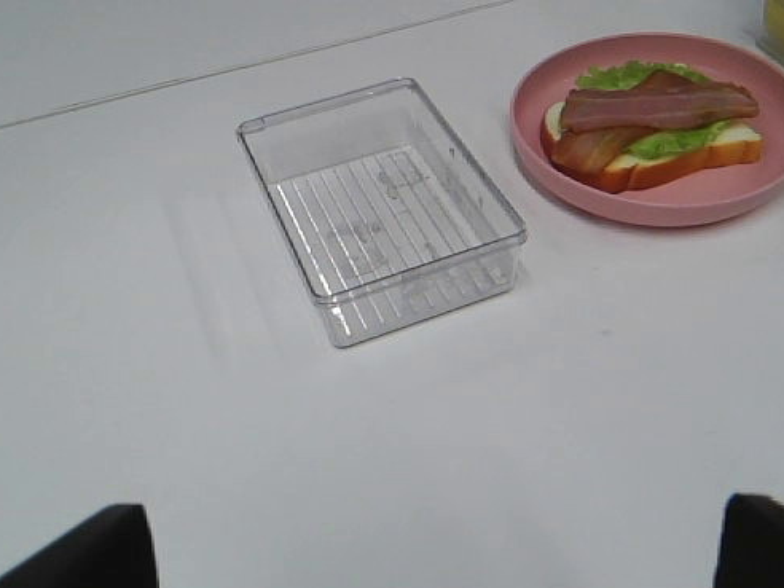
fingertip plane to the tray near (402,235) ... 42.7 cm
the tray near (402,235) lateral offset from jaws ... 1.5 cm to the left
